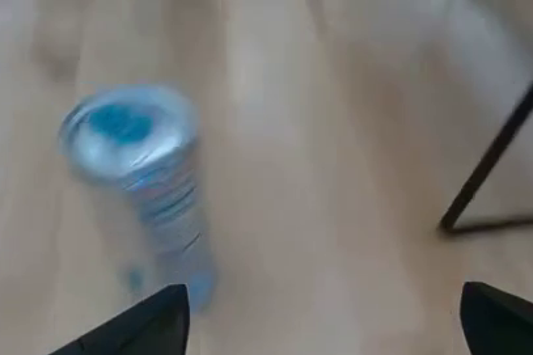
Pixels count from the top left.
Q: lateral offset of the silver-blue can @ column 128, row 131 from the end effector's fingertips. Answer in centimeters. 7.1 left
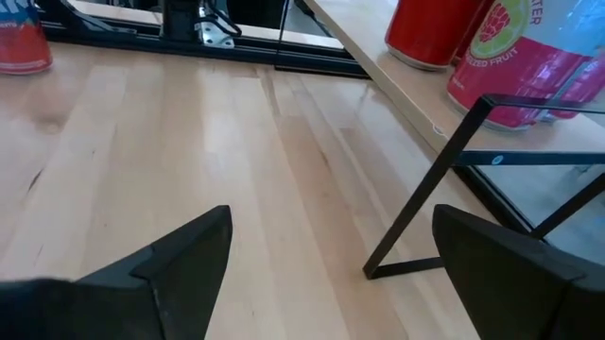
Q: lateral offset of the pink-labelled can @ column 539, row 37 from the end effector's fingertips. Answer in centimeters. 12.2 right
